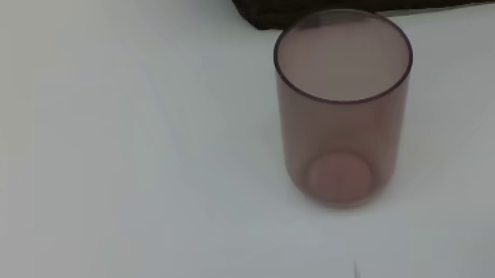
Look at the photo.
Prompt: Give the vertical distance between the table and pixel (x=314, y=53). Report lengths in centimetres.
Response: 8.4 cm

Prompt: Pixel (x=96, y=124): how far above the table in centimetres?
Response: 0.0 cm

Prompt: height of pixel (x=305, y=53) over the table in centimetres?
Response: 8.7 cm

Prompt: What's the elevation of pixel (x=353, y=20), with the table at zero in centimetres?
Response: 9.8 cm

